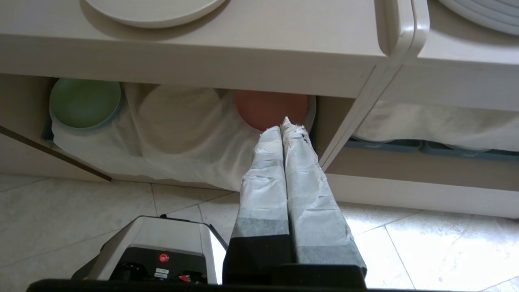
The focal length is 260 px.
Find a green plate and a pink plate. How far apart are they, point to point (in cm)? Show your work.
Green plate: pixel (84, 103), depth ≈ 75.5 cm
Pink plate: pixel (269, 108), depth ≈ 71.1 cm
Difference across the image ≈ 53.8 cm
Depth difference = 75.5 - 71.1 = 4.4 cm
Total distance = √(difference across the image² + depth difference²) = √(53.8² + 4.4²) = 54.0 cm
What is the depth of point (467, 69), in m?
0.296
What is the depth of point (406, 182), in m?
0.749
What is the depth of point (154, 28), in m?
0.300
